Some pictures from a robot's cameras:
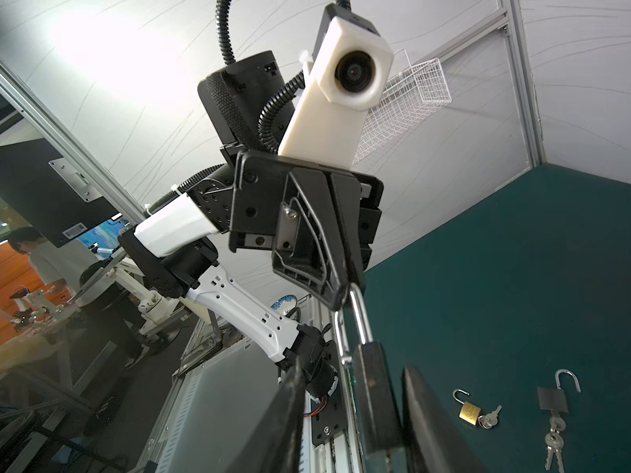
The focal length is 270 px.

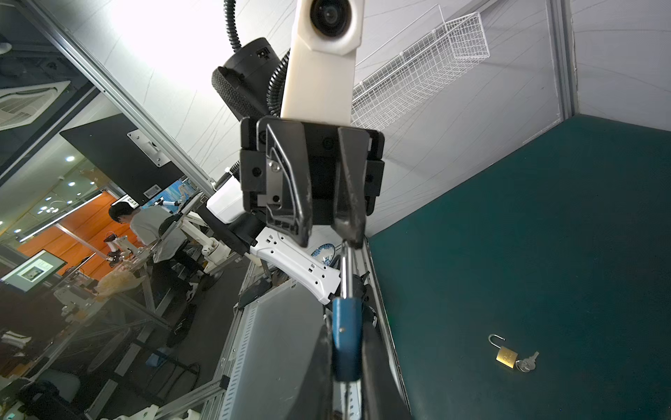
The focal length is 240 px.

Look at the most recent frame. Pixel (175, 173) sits 77.5 cm from the camera.
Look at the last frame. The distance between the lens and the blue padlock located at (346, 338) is 8.1 cm.
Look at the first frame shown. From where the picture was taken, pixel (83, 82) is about 63.1 cm away.
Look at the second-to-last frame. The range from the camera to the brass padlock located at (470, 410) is 37.8 cm.
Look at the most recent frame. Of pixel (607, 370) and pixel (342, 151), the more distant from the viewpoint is pixel (607, 370).
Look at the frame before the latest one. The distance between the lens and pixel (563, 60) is 50.4 cm.
